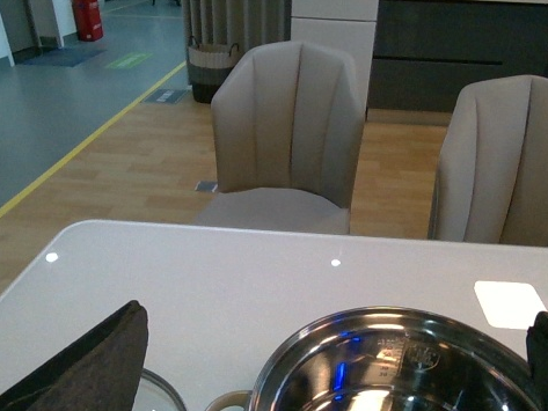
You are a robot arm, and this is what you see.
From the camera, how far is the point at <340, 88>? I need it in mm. 1398
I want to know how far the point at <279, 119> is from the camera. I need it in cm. 151.2
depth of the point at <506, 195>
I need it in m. 1.140
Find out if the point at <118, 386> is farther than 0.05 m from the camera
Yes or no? yes
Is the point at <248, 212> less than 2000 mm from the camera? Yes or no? yes
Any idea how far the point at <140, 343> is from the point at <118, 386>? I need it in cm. 1.2
